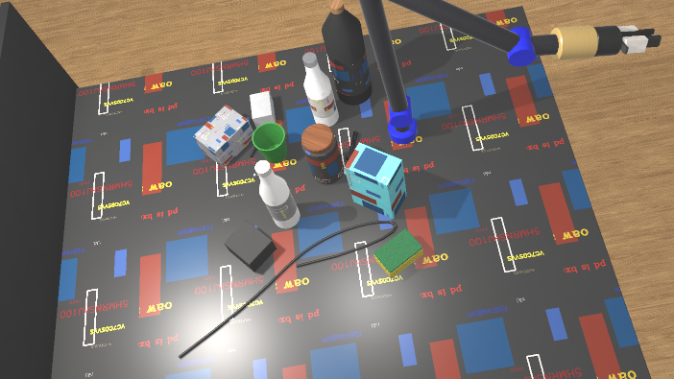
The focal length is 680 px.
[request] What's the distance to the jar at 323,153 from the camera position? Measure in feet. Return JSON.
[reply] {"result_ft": 4.8}
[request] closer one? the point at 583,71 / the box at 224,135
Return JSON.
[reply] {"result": "box at 224,135"}
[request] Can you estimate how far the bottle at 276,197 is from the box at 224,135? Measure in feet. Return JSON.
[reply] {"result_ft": 0.9}
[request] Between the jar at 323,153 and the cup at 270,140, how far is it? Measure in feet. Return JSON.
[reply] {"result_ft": 0.7}
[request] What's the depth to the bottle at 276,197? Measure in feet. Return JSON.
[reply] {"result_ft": 4.7}
